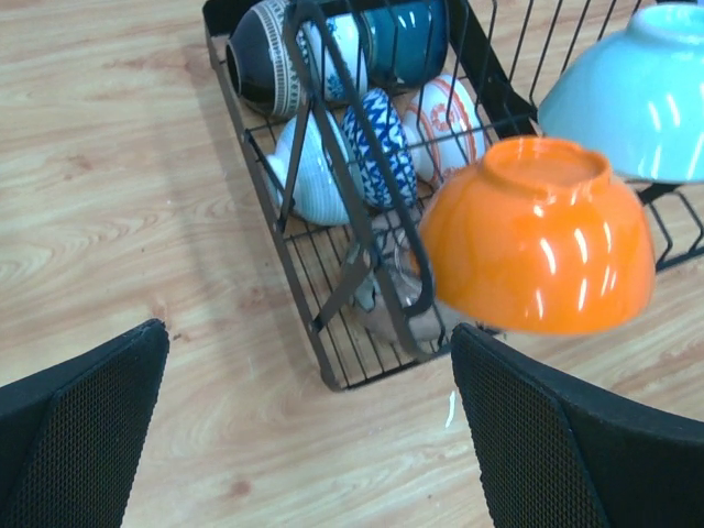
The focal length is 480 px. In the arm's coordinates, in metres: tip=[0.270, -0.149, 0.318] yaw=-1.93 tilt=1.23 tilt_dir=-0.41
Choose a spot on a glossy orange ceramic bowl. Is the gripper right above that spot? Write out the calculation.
Glossy orange ceramic bowl: at (536, 233)
Spot straight below the gripper: (269, 403)
Offset right in the picture: about 0.099 m
Offset up in the picture: about 0.050 m
Picture right, in the arm's axes = (cos(yaw), sin(yaw)) = (cos(-1.93), sin(-1.93)) = (-0.352, -0.936)
Picture up, in the arm's axes = (-sin(yaw), cos(yaw)) = (0.936, -0.352)
Move = offset right * picture right + offset up * picture up = 0.099 * (-0.352, -0.936) + 0.050 * (0.936, -0.352) = (0.012, -0.110) m
New position = tip + move = (0.270, -0.149) + (0.012, -0.110) = (0.282, -0.259) m
Distance to move = sqrt(0.012^2 + (-0.110)^2) = 0.111 m
Lined up (within 0.02 m)? 0.111 >= 0.02, so no
